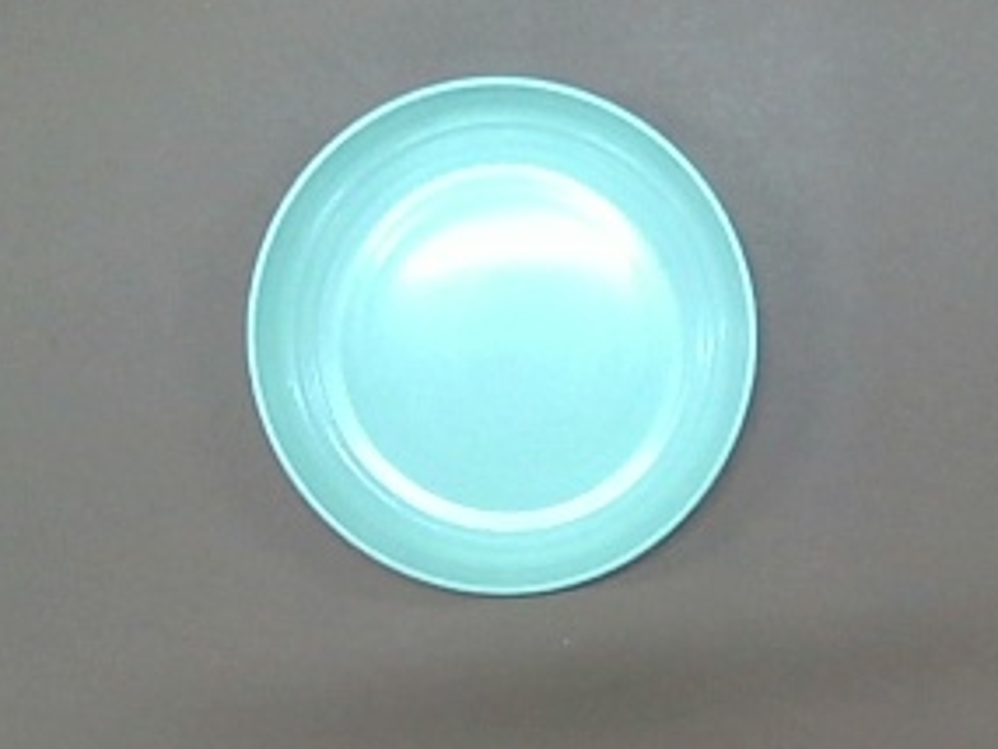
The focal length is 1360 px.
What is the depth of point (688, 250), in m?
0.526
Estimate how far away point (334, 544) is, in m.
0.559
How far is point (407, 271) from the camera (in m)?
0.537
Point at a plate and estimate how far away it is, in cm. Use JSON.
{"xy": [499, 309], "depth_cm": 53.9}
